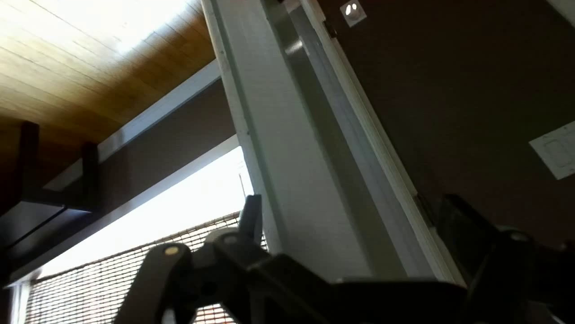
The spot at (457, 168) sits 866mm from the camera.
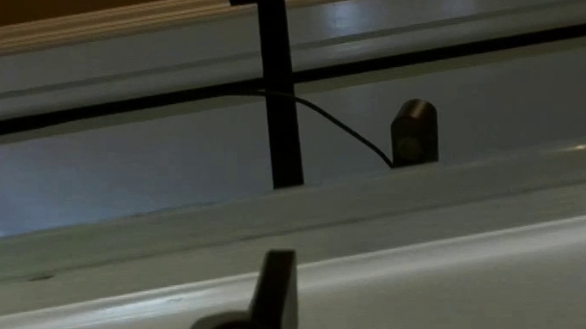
The spot at (365, 36) sits 1355mm from the camera.
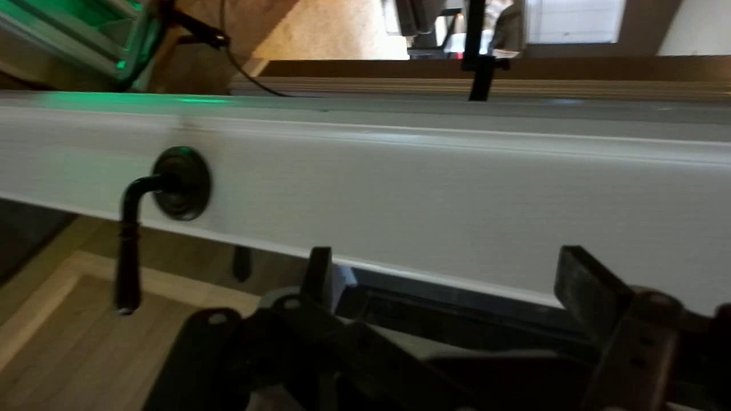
The spot at (474, 32) sits 615mm from the camera.
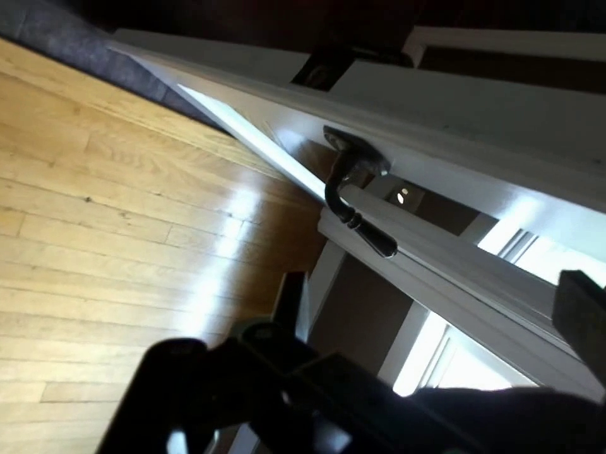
The spot at (495, 331) sits 933mm from the camera.
